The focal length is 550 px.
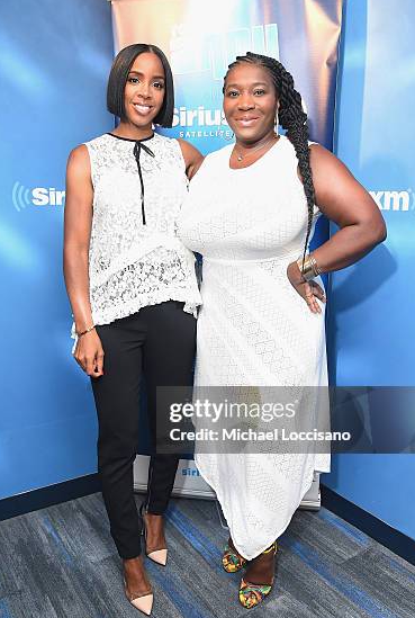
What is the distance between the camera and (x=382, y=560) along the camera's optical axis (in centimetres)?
202

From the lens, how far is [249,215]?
1522 millimetres

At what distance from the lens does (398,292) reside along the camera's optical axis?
1925 mm

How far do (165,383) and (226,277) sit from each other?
431 mm

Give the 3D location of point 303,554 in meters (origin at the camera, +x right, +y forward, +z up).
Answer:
(0.36, 2.05, -0.92)

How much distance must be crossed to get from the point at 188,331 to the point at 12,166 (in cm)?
96

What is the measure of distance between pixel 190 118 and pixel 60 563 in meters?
1.71

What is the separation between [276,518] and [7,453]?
118cm

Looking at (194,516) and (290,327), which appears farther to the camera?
(194,516)

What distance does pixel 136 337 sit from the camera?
1712 mm

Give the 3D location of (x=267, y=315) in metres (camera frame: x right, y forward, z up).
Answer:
(0.18, 1.62, -0.02)

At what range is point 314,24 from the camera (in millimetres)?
1875

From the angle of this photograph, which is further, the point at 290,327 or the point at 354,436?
the point at 354,436

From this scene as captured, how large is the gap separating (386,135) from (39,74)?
1.29 m

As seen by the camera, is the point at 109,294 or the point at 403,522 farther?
the point at 403,522

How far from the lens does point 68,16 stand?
2.08m

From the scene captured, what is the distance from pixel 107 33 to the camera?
2.18 metres

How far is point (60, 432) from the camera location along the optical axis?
7.79 ft

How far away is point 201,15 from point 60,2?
0.55m

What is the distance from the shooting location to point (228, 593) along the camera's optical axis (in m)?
1.86

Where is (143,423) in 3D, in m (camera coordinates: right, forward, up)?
(-0.27, 2.35, -0.49)
